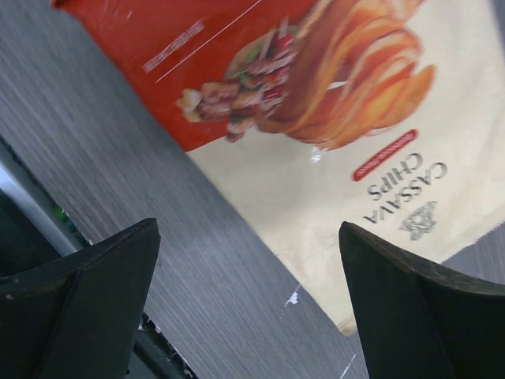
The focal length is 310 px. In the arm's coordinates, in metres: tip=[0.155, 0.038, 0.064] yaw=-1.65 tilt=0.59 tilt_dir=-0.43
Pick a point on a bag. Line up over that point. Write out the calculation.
Bag: pixel (325, 112)
Spot straight below the gripper: (234, 197)
Offset right in the image ≈ 0.052 m
Offset up in the image ≈ 0.050 m
Image right, in the arm's axes = (cos(yaw), sin(yaw)) = (cos(-1.65), sin(-1.65)) = (-0.079, -0.997)
Image up, in the arm's axes = (-sin(yaw), cos(yaw)) = (0.997, -0.079)
Move = offset right · image right + offset up · image up = 0.052 · (-0.079, -0.997) + 0.050 · (0.997, -0.079) = (0.046, -0.056) m
New position = tip + move = (0.155, 0.038) + (0.046, -0.056) = (0.201, -0.018) m
Length of the move = √(0.046² + (-0.056)²) = 0.072 m
Lined up before the move (within 0.02 m)? 0.072 ≥ 0.02, so no
